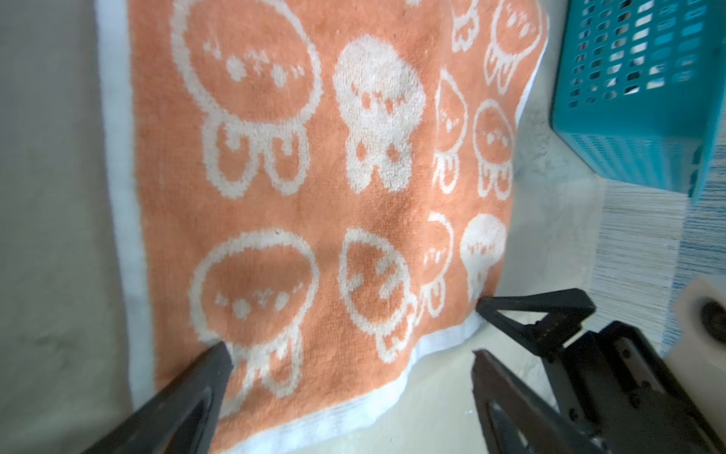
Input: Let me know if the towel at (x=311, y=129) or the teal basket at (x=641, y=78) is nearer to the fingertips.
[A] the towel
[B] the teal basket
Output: A
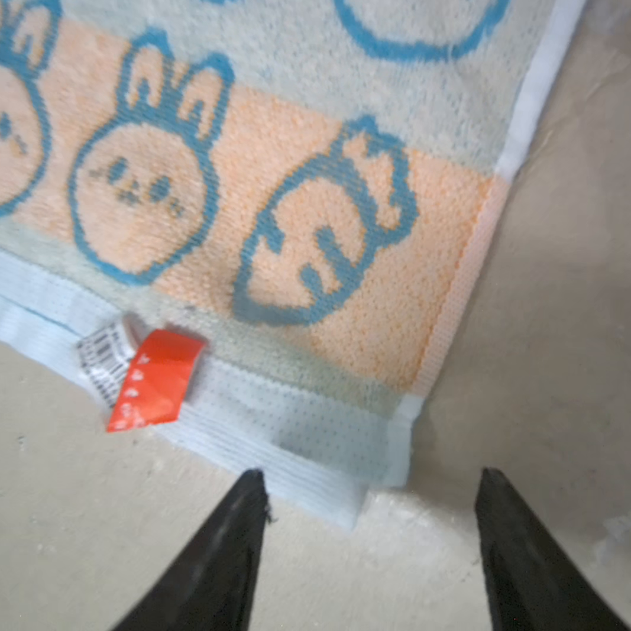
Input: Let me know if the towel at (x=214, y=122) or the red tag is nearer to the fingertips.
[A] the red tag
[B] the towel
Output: A
